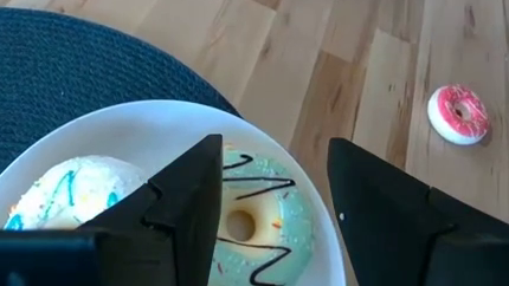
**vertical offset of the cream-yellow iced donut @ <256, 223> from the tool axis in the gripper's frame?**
3.5 inches down

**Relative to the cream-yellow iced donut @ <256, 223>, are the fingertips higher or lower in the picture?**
higher

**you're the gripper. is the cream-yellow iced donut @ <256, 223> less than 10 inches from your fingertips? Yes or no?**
yes

